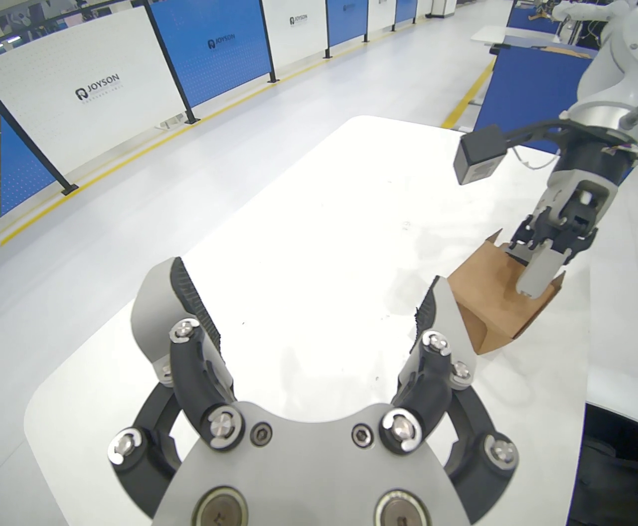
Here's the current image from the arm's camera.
<question>If you measured straight from the surface at (103, 331) to the surface at (355, 287) with a ruler, what would you get? Roughly is fine.</question>
<answer>0.4 metres</answer>
<question>The surface at (134, 196) is how far from the camera? Roughly is fine.</question>
<answer>1.8 metres</answer>
<question>How far back from the lens is the surface at (165, 40)? Roughly is fine.</question>
<answer>2.1 metres</answer>
<question>Is the distance from the camera to the surface at (71, 266) smaller than the distance from the camera to the surface at (103, 331)?</question>
<answer>nope</answer>
<question>Estimate how far from the lens the surface at (124, 119) is. Roughly is fine.</question>
<answer>2.1 metres</answer>
<question>nearer the camera? the surface at (355, 287) or the surface at (217, 121)</question>
<answer>the surface at (355, 287)</answer>
